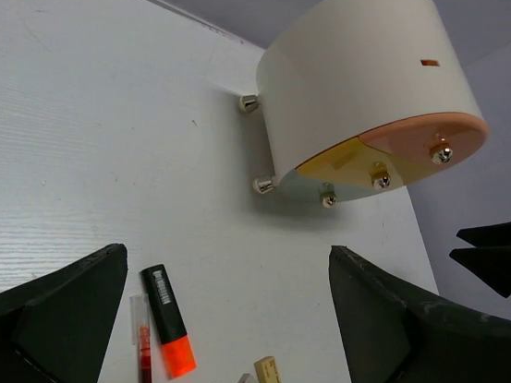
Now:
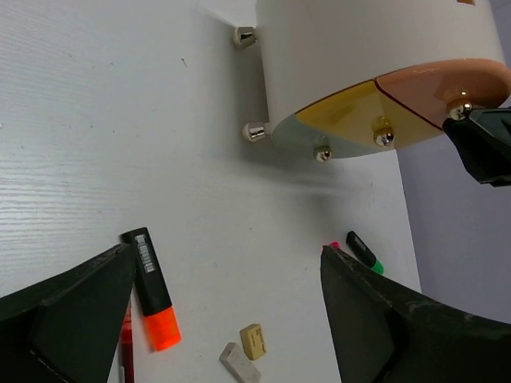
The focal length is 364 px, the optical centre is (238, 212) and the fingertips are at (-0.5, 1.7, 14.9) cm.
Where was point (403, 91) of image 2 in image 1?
[387, 144]
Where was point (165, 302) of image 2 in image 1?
[181, 331]
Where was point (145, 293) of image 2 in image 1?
[162, 323]
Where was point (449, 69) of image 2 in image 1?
[423, 121]
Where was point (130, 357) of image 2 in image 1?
[149, 382]
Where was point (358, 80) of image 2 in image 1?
[345, 136]
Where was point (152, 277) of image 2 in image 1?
[168, 308]
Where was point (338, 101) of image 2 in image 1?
[331, 156]
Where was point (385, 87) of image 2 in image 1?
[369, 141]
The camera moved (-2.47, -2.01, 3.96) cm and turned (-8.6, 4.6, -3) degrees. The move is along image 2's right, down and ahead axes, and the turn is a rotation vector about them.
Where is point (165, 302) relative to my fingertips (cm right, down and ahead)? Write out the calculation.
Match in image 1: (181, 331)
Lens distortion: small
With the camera's turn undone = (181, 331) rotated by (8.6, -4.6, 3) degrees = (149, 271)
Shift in y = 271 - 302 = -31 px
Pixels from centre = 271 - 212 = 59 px
Depth = (focal length × move down - pixels from centre × move ahead) / shift = (364 × (-2.01) - 59 × 3.96) / (-31) = (-731.64 - 233.64) / (-31) = -965.28 / (-31) = 31.1 cm
Right of the camera = (x - centre x) × depth / focal length = (165 - 238) × 31.1 / 364 = -6.2 cm
Down from the camera = (y - centre y) × depth / focal length = (302 - 212) × 31.1 / 364 = 7.7 cm
Offset = (right, down, depth) - fingertips = (-6.2, 7.7, 31.1) - (-0.5, 1.7, 14.9) = (-5.7, 6.0, 16.2) cm
Would the fingertips close on that exact spot? no
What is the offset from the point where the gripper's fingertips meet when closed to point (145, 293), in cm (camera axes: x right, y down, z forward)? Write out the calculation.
Match in image 1: (162, 323)
Lens distortion: small
With the camera's turn undone = (162, 323) rotated by (8.6, -4.6, 3) degrees = (130, 262)
Shift in y = 262 - 293 = -31 px
Pixels from centre = 262 - 212 = 50 px
Depth = (focal length × move down - pixels from centre × move ahead) / shift = (364 × (-2.01) - 50 × 3.96) / (-31) = (-731.64 - 198) / (-31) = -929.64 / (-31) = 30.0 cm
Right of the camera = (x - centre x) × depth / focal length = (145 - 238) × 30.0 / 364 = -7.7 cm
Down from the camera = (y - centre y) × depth / focal length = (293 - 212) × 30.0 / 364 = 6.7 cm
Offset = (right, down, depth) - fingertips = (-7.7, 6.7, 30.0) - (-0.5, 1.7, 14.9) = (-7.2, 5.0, 15.1) cm
Would the fingertips close on that exact spot? no
